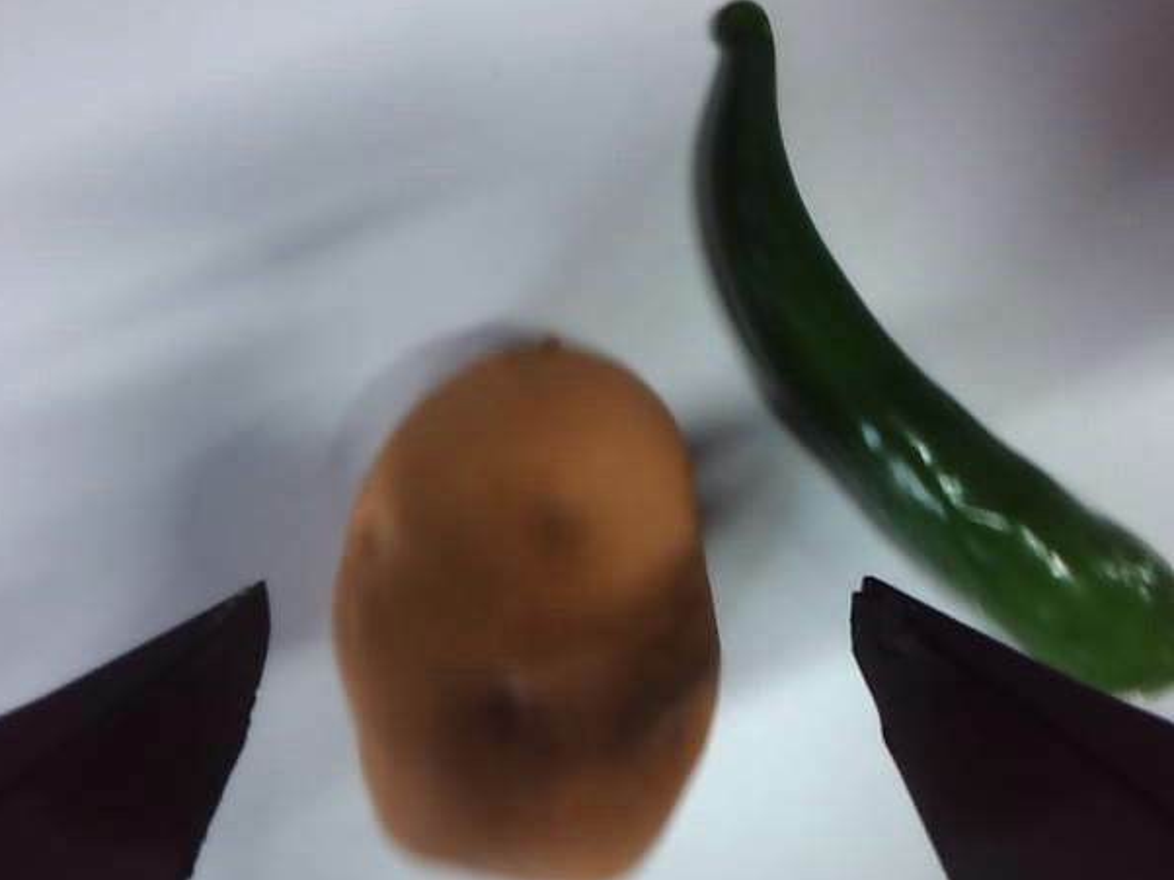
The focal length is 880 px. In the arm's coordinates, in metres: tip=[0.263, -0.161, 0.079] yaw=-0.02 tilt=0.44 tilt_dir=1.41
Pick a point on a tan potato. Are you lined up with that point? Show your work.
Tan potato: at (525, 635)
Where the gripper would land: (562, 607)
Error right in the picture ≈ -0.006 m
Error up in the picture ≈ -0.004 m
Picture right, in the arm's axes = (cos(yaw), sin(yaw)) = (cos(-0.02), sin(-0.02)) = (1.000, -0.020)
Picture up, in the arm's axes = (-sin(yaw), cos(yaw)) = (0.020, 1.000)
Move = error right · picture right + error up · picture up = -0.006 · (1.000, -0.020) + (-0.004) · (0.020, 1.000) = (-0.006, -0.004) m
Goal = tip + move = (0.263, -0.161) + (-0.006, -0.004) = (0.257, -0.165) m
Length of the move = √((-0.006)² + (-0.004)²) = 0.007 m
Lined up (within 0.02 m)? 0.007 < 0.02, so yes
